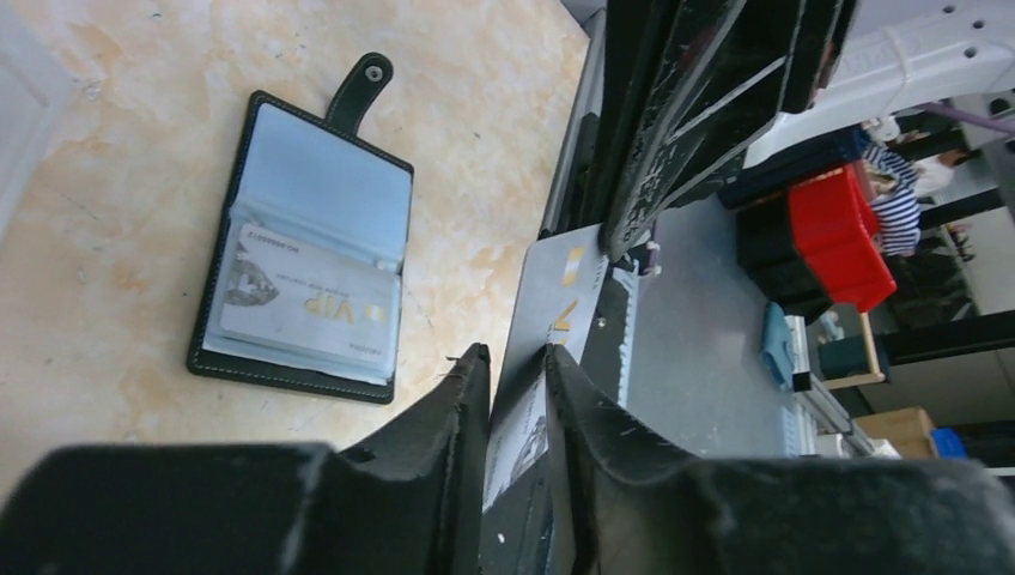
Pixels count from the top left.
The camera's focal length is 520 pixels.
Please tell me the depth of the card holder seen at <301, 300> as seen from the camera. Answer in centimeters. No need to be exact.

about 26 centimeters

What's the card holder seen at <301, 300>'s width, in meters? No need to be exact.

about 0.10 meters

